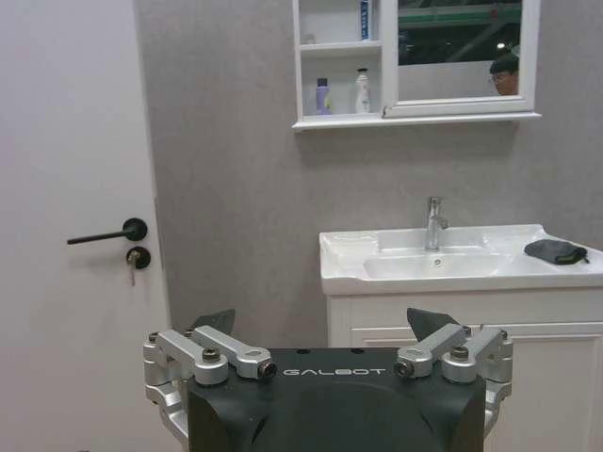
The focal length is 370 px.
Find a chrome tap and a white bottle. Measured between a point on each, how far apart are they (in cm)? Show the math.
Chrome tap: pixel (436, 221), depth ≈ 127.4 cm
White bottle: pixel (363, 94), depth ≈ 122.4 cm
Gap in the image plane ≈ 49.4 cm
Depth gap = 127.4 − 122.4 = 5.0 cm
Straight-line distance = √(gap in the image plane² + depth gap²) = √(49.4² + 5.0²) = 49.7 cm
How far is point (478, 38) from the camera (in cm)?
117.2
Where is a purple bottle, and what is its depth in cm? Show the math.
Pixel: (323, 103)
Edge pixels: (324, 78), (324, 114)
Size in the image = 114 − 78 = 36 px
Real size ≈ 11.7 cm
Distance from the camera = focal length × real size ÷ size in the image = 370 × 11.7 ÷ 36 = 120.2 cm
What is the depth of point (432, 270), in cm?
125.8
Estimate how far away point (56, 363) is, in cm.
85.2
